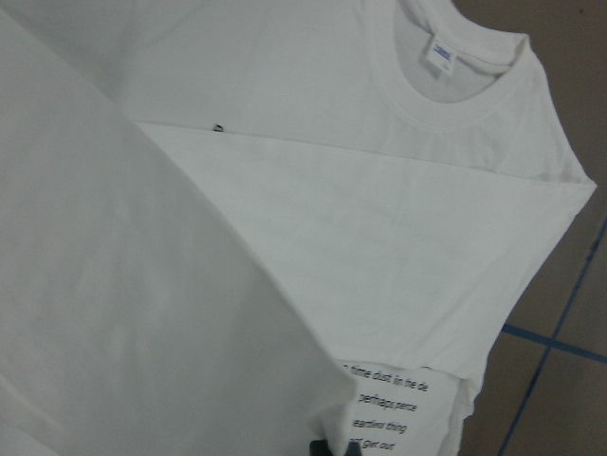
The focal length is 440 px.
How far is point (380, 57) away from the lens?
327 mm

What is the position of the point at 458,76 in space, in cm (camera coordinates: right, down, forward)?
(12.8, -12.8, 36.6)

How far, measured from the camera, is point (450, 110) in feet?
1.216

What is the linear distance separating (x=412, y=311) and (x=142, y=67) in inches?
11.60

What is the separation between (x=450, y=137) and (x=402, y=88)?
0.068 meters

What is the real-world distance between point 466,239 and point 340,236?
0.460ft

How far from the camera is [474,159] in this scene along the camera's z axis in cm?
39.7

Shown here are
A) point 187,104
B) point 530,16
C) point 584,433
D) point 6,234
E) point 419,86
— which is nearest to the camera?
point 6,234

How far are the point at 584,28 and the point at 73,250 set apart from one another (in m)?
0.486

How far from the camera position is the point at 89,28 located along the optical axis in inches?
9.39

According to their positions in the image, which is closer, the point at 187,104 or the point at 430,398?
the point at 187,104

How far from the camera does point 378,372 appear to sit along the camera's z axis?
40.1 centimetres

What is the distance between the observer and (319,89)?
1.017ft

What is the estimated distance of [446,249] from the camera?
406 millimetres

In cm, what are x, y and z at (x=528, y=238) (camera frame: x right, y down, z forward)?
(23.2, 0.9, 45.5)

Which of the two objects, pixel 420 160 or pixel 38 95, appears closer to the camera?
pixel 38 95

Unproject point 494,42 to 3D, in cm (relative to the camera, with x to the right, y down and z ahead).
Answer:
(16.2, -16.0, 37.5)

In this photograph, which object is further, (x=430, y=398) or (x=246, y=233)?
(x=430, y=398)

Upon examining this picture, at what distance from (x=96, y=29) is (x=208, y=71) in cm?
6.4

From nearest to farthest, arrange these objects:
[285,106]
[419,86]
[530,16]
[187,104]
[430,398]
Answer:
[187,104] < [285,106] < [419,86] < [530,16] < [430,398]

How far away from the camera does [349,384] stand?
0.174 metres

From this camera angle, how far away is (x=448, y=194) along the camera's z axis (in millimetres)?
391

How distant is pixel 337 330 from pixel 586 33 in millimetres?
376
